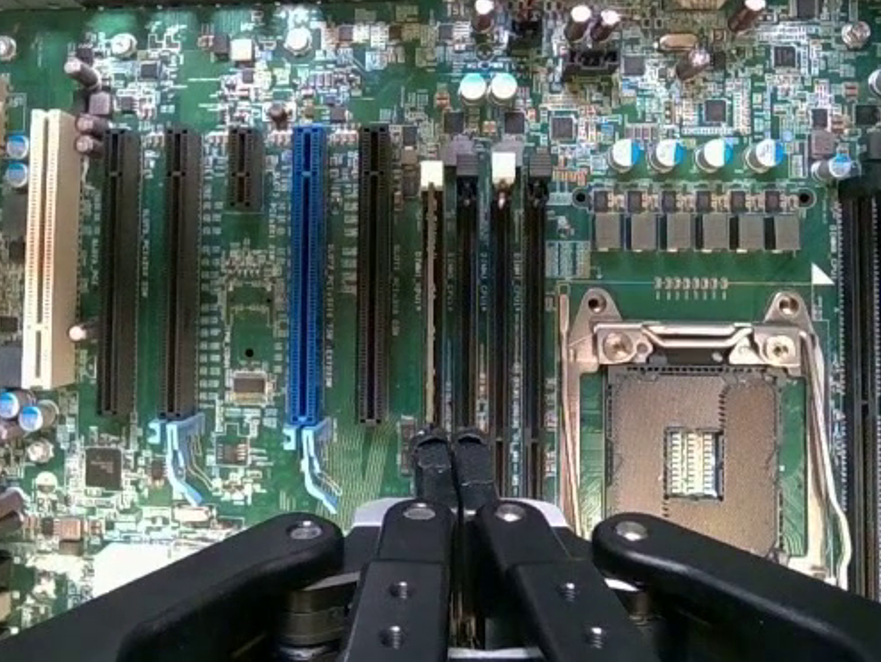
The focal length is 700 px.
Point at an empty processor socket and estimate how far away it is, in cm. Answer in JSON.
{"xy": [698, 438], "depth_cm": 20.7}
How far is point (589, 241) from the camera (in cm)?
21.3
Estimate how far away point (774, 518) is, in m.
0.204
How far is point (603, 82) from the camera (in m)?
0.216
